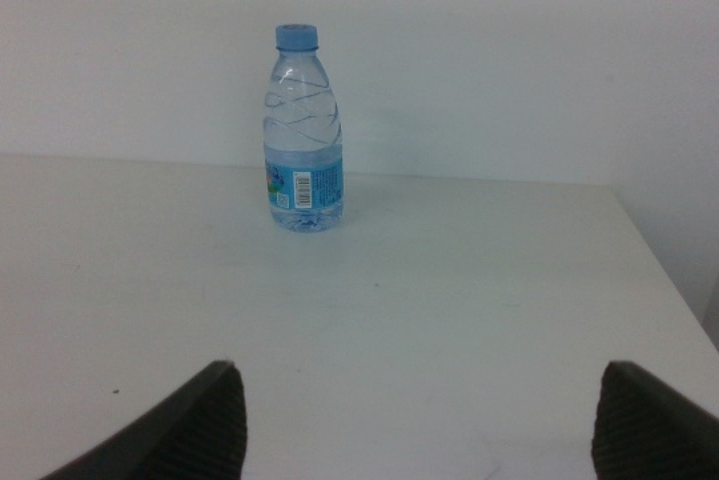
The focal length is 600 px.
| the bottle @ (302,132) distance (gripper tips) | 39 centimetres |
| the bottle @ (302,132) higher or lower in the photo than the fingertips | higher |
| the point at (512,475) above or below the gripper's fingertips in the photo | below |
